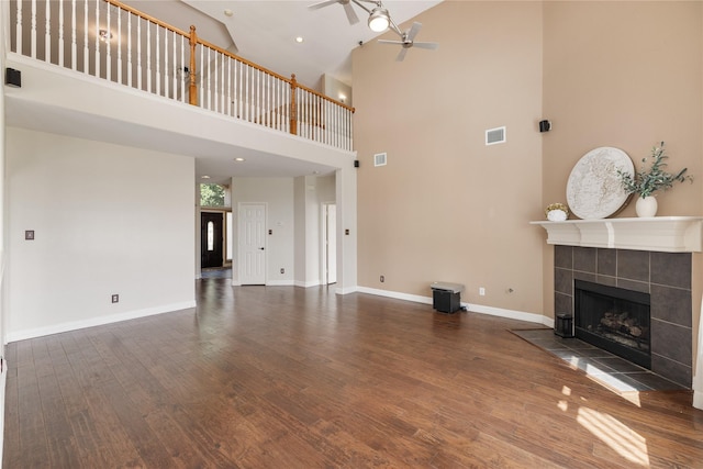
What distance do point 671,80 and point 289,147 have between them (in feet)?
15.5

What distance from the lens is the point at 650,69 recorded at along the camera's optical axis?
3006 mm

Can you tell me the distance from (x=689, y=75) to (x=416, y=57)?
12.8 feet

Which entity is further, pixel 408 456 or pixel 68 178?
pixel 68 178

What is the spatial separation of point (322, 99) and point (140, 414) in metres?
5.70

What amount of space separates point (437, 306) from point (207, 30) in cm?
704

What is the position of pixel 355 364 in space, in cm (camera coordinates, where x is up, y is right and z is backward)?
(-132, 4, -316)

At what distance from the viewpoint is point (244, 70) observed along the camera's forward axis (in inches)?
261

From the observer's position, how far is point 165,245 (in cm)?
516

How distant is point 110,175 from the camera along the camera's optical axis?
179 inches

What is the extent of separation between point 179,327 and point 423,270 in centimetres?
398

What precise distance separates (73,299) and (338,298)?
4025 millimetres

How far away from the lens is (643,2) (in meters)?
3.06

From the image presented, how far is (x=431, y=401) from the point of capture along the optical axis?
97.6 inches

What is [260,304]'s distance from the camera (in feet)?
18.5

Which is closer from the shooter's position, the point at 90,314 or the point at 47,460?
the point at 47,460

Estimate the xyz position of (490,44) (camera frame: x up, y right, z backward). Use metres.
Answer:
(2.94, 2.15, -4.82)

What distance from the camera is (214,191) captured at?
14969 millimetres

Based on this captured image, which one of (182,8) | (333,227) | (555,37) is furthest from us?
(333,227)

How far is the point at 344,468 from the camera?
1.79 metres

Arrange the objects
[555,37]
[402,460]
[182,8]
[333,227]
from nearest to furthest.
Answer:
[402,460]
[555,37]
[182,8]
[333,227]

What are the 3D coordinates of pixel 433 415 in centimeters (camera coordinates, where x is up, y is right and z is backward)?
(-133, 60, -229)

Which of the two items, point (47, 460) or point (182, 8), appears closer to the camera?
point (47, 460)
